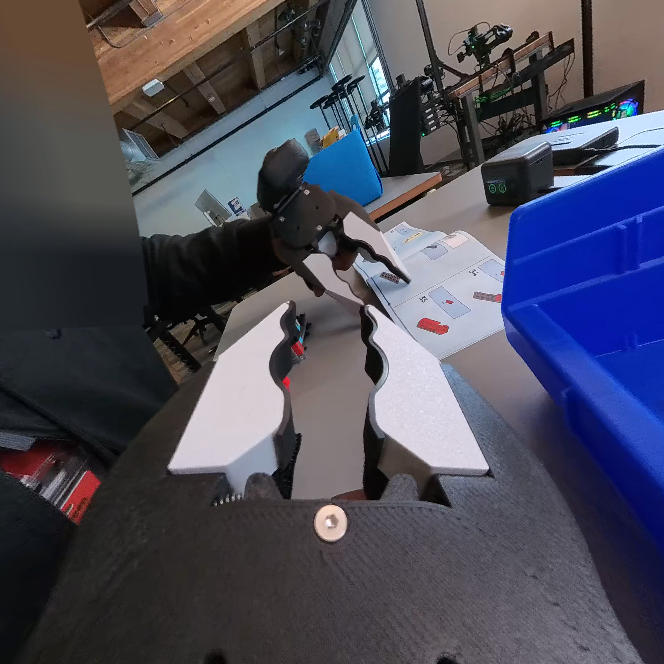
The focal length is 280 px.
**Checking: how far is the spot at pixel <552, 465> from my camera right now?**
139 millimeters

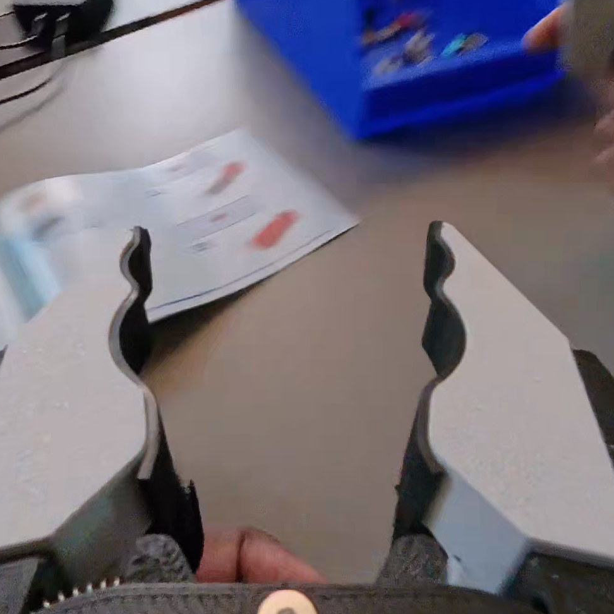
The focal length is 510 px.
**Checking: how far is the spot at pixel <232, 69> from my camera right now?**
417 millimeters

